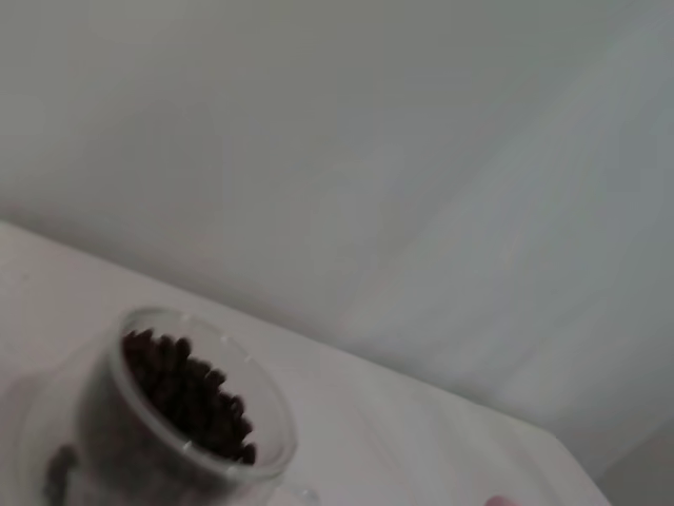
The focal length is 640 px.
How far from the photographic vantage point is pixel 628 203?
665 millimetres

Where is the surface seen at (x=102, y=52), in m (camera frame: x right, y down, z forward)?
(-0.126, -0.113, 0.359)

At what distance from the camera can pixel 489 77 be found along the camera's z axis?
49.1cm

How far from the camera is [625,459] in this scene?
1094mm

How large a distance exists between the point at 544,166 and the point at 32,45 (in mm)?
424

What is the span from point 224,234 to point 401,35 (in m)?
0.189

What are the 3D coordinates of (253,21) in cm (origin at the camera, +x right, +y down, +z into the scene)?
(-4.6, -14.0, 38.5)

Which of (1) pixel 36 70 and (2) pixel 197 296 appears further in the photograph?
(2) pixel 197 296

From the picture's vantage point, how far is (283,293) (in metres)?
0.545

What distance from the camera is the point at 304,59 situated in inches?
16.38

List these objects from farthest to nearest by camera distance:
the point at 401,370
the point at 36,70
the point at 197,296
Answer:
1. the point at 401,370
2. the point at 197,296
3. the point at 36,70

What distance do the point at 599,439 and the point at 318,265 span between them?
0.694 m

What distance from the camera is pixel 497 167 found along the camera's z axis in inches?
21.90

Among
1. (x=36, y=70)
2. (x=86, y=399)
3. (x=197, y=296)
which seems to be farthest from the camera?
(x=197, y=296)

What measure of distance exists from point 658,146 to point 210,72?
1.494ft

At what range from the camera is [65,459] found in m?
0.280

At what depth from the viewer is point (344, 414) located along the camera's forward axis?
51.1cm

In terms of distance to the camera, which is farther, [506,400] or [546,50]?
[506,400]

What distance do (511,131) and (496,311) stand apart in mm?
226

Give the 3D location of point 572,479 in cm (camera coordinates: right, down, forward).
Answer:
(31.0, 28.6, 82.8)

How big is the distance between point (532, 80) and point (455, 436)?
349 millimetres

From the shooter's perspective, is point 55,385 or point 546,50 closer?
point 55,385

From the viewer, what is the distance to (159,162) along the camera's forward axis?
1.373ft
